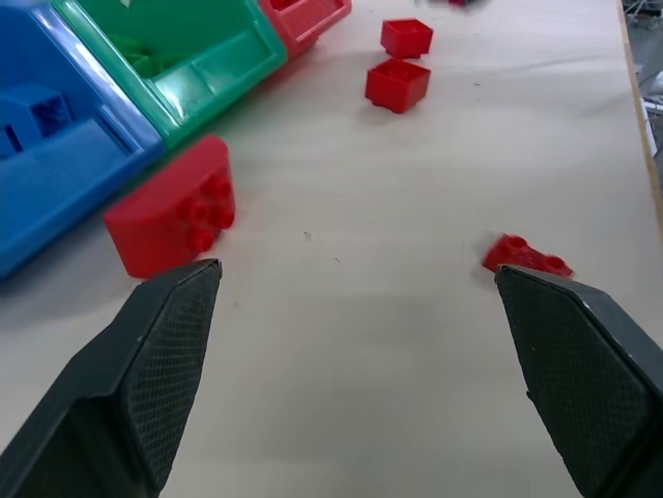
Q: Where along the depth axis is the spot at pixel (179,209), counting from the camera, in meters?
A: 0.156 m or so.
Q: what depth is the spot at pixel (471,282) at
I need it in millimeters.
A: I'd estimate 164 mm.
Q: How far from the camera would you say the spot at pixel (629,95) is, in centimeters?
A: 29.5 cm.
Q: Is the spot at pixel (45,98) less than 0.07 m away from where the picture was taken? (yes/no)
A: No.
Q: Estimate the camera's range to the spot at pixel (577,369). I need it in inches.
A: Its depth is about 2.7 in.
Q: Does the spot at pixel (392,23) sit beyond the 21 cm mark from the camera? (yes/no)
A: Yes.
